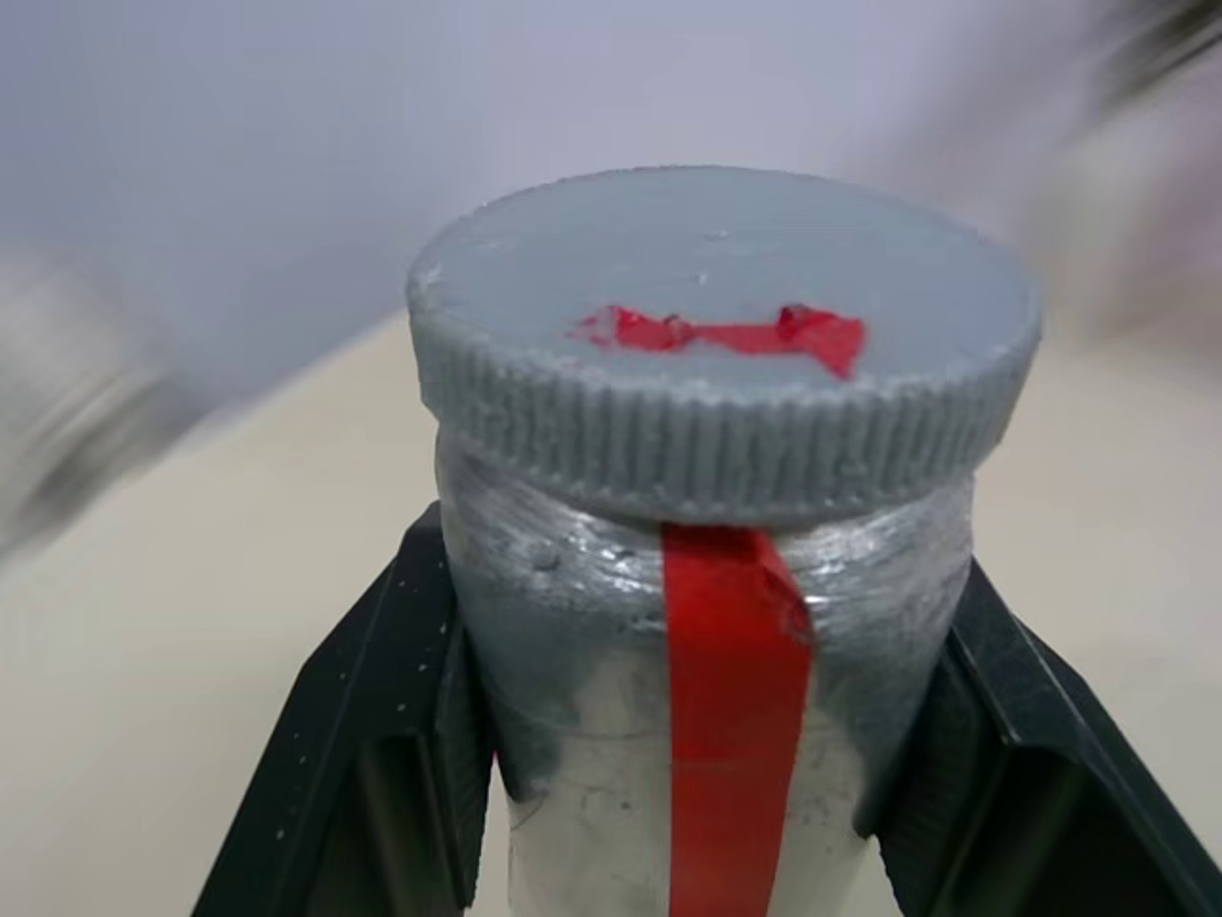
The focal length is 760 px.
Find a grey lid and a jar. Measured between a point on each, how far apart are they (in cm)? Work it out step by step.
Grey lid: at (716, 249), depth: about 6.5 cm
Jar: at (575, 765), depth: about 6.3 cm
Difference across the image: about 4.6 cm
Depth difference = 6.5 - 6.3 = 0.2 cm
Total distance = sqrt(difference across the image^2 + depth difference^2) = sqrt(4.6^2 + 0.2^2) = 4.6 cm
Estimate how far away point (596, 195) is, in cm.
7.5
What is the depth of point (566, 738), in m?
0.062
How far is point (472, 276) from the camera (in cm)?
6.1
